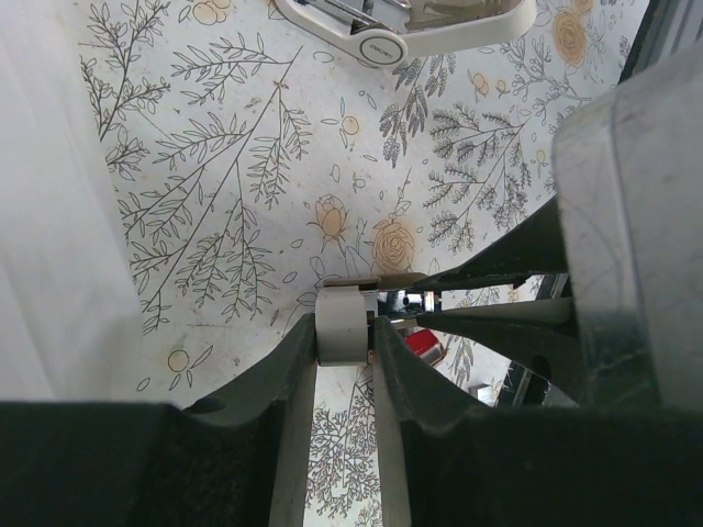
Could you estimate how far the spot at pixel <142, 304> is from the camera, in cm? 16.0 cm
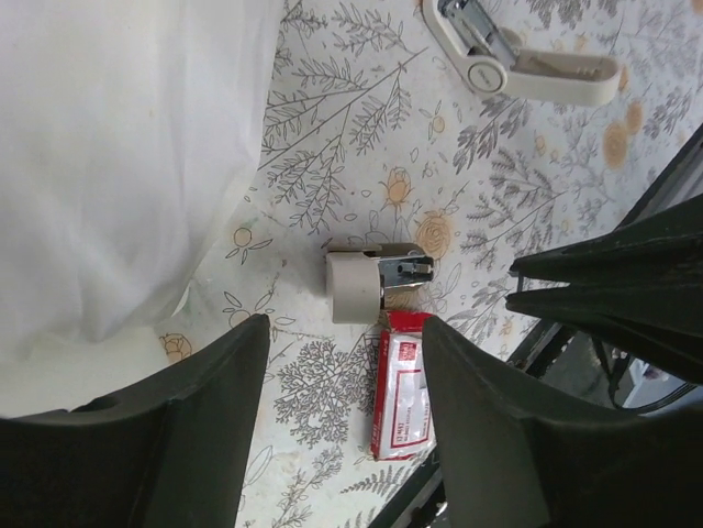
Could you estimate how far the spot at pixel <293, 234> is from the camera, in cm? 20.0 cm
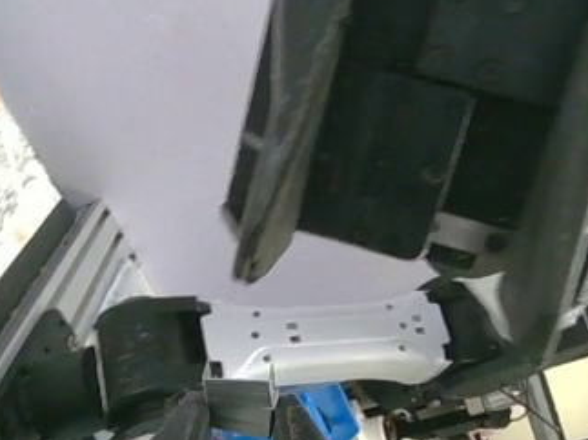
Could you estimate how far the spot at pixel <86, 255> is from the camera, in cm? 70.0 cm
